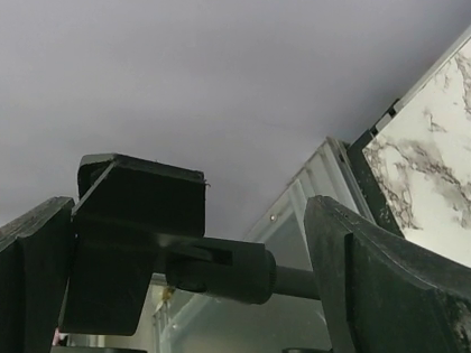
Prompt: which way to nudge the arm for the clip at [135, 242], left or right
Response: left

